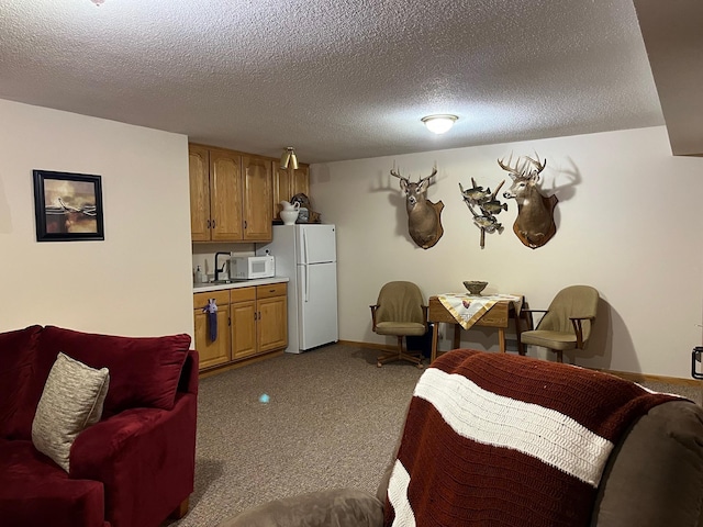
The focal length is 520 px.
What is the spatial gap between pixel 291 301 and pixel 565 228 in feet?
10.1

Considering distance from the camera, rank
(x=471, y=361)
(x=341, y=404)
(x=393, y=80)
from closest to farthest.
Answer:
(x=471, y=361), (x=393, y=80), (x=341, y=404)

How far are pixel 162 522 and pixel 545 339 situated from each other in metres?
3.40

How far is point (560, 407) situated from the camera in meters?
1.14

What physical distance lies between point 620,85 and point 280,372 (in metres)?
3.85

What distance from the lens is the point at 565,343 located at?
4.45 m

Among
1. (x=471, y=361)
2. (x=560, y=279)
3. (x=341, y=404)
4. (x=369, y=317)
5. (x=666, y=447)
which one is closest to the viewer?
(x=666, y=447)

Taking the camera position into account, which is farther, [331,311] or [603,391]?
[331,311]

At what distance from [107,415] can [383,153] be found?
430 centimetres

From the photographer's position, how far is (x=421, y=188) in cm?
577

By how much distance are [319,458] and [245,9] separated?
256cm

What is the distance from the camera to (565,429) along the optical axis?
109cm

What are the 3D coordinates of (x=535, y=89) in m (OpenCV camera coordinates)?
(1.22, -1.15, 3.41)

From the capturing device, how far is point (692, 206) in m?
4.53

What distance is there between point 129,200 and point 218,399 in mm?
1837

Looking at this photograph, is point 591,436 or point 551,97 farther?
point 551,97

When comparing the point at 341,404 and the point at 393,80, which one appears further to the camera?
the point at 341,404

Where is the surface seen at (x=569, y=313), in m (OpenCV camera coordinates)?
(2.06, 0.47, 4.88)

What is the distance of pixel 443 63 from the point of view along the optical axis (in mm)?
2883

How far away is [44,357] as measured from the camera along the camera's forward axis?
2598 mm

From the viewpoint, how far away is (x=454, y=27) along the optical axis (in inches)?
94.7

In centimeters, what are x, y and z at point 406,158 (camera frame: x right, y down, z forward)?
(64, -121, 596)

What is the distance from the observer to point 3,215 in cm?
350
